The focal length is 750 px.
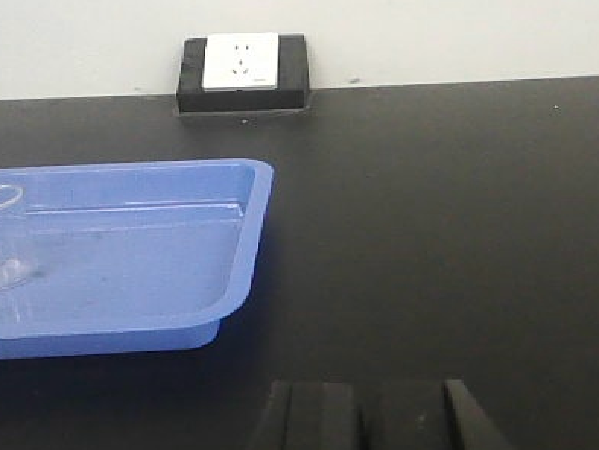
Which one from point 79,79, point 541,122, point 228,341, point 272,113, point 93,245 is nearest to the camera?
point 228,341

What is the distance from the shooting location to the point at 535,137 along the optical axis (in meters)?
0.719

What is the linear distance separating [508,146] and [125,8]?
0.497 m

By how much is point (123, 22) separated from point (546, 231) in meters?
0.609

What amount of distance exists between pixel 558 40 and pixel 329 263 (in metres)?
0.547

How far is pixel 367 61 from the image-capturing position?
933mm

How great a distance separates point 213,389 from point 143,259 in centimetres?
16.9

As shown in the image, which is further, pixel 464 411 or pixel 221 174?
pixel 221 174

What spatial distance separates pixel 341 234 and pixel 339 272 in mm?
60

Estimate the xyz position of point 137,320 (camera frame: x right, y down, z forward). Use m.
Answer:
(-0.088, 0.052, 0.418)

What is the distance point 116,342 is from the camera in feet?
1.389

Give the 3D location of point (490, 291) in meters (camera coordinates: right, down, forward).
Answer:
(0.122, 0.043, 0.471)

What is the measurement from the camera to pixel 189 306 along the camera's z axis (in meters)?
0.483

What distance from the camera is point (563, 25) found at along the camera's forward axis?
0.894 metres

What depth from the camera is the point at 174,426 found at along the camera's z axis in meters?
0.380

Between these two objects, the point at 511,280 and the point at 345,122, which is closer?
the point at 511,280

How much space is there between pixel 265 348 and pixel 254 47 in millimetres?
551

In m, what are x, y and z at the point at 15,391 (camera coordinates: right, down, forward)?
(-0.151, 0.090, 0.419)

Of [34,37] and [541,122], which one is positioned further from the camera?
[34,37]

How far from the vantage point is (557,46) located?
2.973ft

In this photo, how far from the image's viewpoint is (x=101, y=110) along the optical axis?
912 millimetres

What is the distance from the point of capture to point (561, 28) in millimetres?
896

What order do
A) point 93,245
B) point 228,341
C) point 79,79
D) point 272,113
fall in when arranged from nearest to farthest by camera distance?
point 228,341
point 93,245
point 272,113
point 79,79
